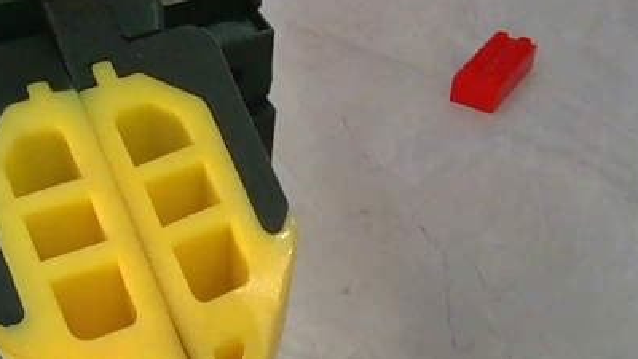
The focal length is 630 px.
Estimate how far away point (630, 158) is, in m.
0.377
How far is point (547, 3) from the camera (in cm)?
50.1
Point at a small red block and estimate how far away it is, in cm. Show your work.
Location: (503, 63)
Endpoints: (475, 56), (513, 88)
Size in the image = √((513 − 475)² + (88 − 56)²) = 50 px
Real size ≈ 3.4 cm
Depth = focal length × real size / size in the image = 630 × 3.4 / 50 = 42.8 cm
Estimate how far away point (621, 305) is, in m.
0.311
